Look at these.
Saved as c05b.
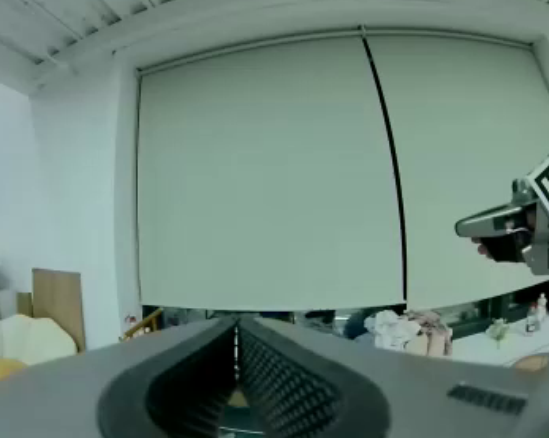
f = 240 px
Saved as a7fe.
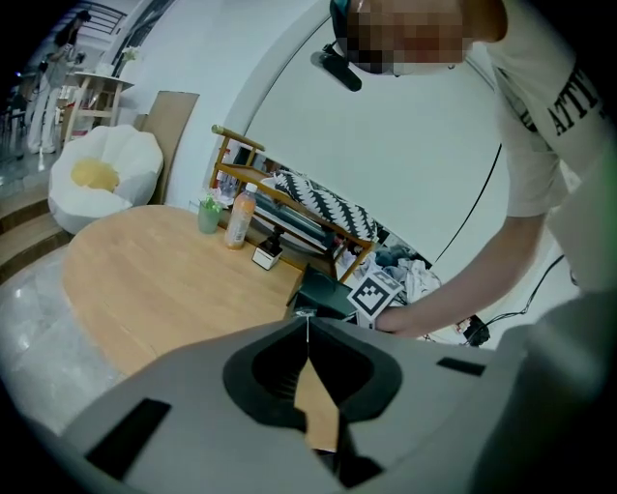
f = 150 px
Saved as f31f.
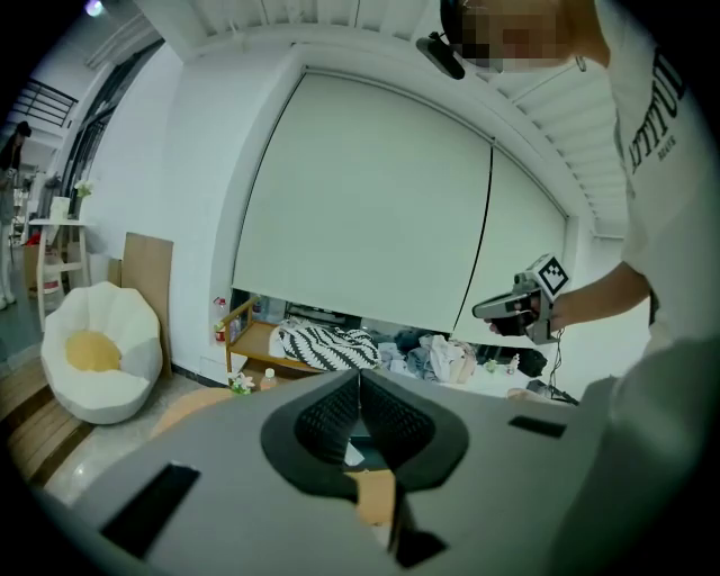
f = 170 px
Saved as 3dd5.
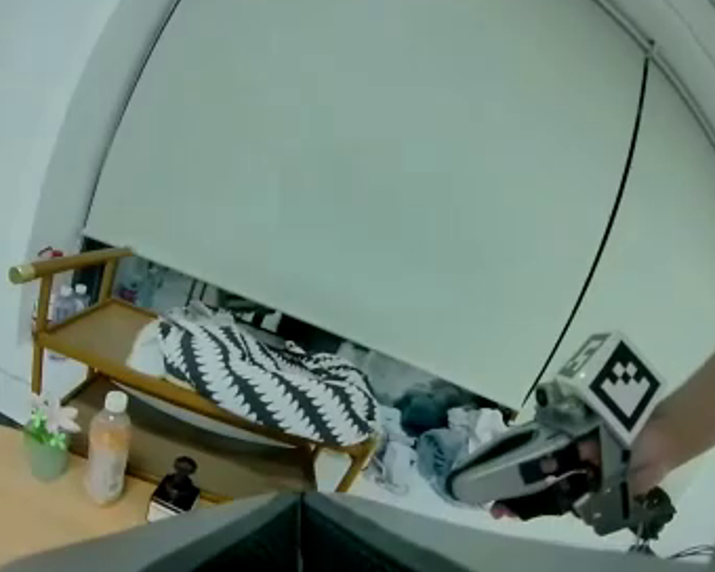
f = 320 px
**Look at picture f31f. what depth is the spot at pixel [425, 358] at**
1.30 meters

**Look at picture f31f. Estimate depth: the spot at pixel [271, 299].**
1.66 meters

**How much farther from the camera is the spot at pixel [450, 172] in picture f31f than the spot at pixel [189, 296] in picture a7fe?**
0.84 meters

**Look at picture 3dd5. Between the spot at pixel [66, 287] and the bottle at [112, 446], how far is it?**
0.67 meters

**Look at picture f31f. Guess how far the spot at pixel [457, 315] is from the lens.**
1.35 meters

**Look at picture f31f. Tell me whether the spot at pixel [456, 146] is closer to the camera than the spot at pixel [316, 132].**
No

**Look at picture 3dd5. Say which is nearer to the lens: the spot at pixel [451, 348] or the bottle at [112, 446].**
The bottle at [112, 446]

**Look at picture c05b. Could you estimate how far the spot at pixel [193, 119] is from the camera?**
1.55 meters

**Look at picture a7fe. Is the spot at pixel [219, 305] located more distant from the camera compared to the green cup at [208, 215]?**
No

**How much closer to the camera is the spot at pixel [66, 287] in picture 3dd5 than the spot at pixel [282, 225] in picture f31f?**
0.31 meters

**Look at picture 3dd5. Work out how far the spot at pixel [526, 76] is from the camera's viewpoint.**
1.06 meters

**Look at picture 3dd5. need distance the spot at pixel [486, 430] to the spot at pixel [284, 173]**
1.18 meters

